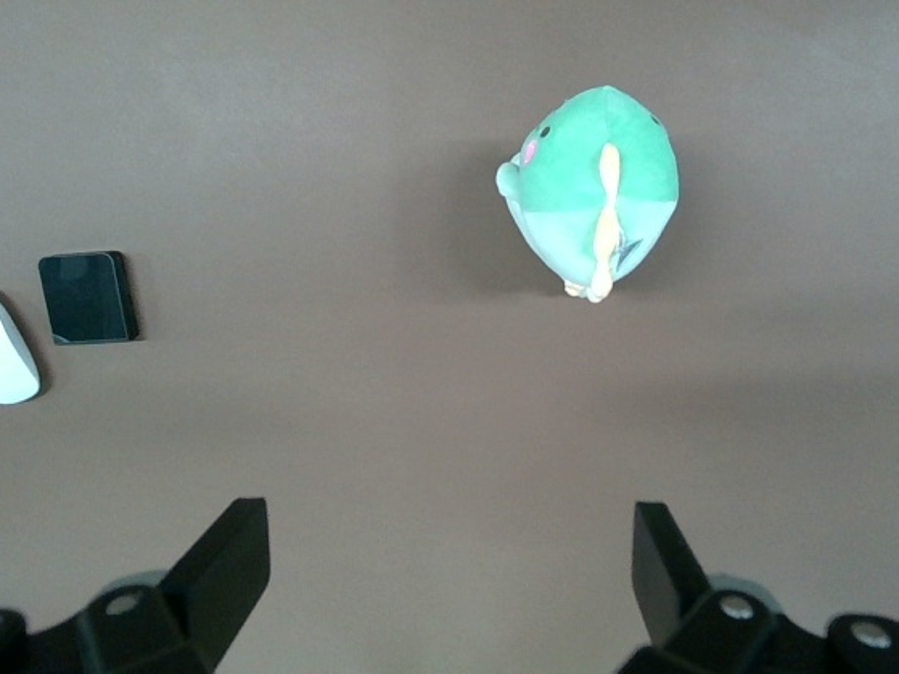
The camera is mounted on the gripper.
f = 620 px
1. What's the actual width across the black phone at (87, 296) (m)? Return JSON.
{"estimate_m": 0.080}
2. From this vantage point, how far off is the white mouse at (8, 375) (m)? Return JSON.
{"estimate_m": 0.589}
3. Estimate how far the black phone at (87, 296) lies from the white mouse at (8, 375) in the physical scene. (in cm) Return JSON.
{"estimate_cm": 11.8}
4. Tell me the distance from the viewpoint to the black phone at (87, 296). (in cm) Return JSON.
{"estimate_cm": 57.0}
